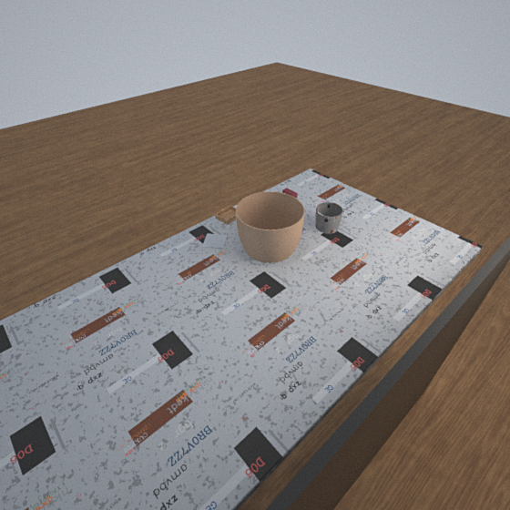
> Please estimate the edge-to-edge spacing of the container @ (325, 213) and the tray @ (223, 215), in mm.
254
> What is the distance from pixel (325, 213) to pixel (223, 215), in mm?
354
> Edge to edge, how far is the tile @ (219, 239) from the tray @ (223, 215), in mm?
57
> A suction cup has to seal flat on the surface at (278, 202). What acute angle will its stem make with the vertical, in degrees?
88
